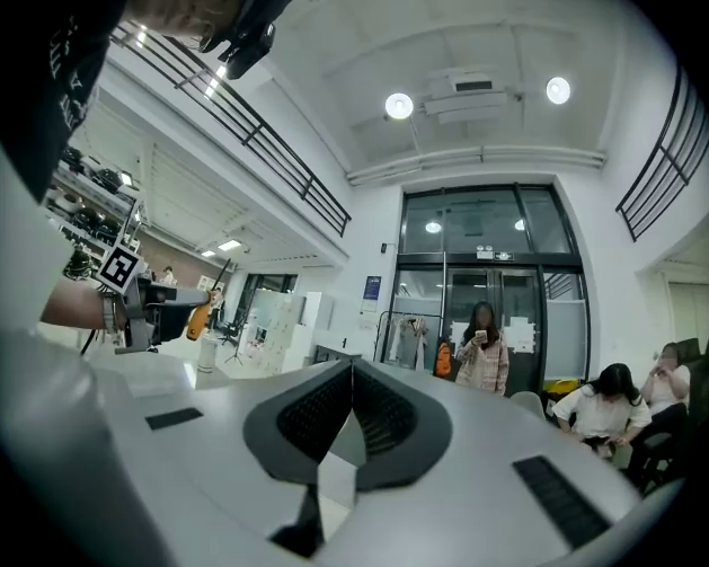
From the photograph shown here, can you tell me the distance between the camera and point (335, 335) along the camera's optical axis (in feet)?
10.110

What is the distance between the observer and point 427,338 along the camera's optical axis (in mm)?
2540

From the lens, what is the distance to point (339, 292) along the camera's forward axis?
3343 mm

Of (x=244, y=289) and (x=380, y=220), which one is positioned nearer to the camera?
(x=380, y=220)

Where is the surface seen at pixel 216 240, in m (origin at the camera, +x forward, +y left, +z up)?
(3.647, 3.576, 1.092)

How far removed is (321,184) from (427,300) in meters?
2.909

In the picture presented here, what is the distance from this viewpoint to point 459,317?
240.3 centimetres

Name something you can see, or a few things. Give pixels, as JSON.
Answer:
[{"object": "orange handle", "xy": [201, 320]}]

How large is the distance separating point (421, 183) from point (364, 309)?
3.006 m

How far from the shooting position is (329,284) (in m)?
3.536

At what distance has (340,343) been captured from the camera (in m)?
2.969

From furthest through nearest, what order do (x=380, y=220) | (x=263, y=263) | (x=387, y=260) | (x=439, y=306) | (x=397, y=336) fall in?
(x=263, y=263), (x=380, y=220), (x=387, y=260), (x=439, y=306), (x=397, y=336)

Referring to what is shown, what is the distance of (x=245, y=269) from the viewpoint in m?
5.808

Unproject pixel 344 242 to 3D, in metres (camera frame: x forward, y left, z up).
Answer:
(3.384, 0.207, 0.824)

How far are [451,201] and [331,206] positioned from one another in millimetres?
2572

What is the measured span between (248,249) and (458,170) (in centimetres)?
492.2

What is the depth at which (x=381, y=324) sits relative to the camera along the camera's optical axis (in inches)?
108.86

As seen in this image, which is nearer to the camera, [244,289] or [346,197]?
[346,197]
